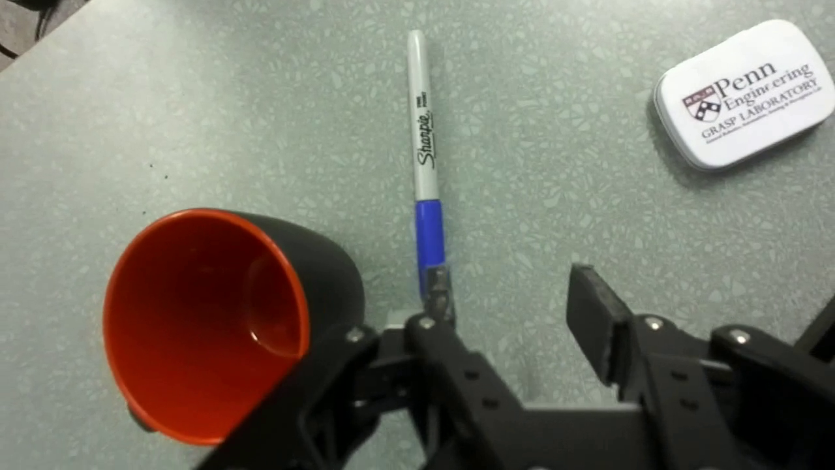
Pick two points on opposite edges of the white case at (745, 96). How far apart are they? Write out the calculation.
Actual span ≈ 4.8 cm
Opposite edges: (720, 43), (769, 146)
Span in the image = √((769 − 720)² + (146 − 43)²) = 114 px
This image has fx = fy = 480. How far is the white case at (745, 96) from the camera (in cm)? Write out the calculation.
Distance from the camera = focal length × actual span / span in the image = 480 × 4.8 / 114 = 20.2 cm
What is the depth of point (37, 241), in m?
0.305
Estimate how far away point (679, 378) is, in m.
0.095
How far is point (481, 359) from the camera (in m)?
0.102
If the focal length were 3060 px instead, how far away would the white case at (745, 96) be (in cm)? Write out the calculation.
Distance from the camera = focal length × actual span / span in the image = 3060 × 4.8 / 114 = 128.8 cm
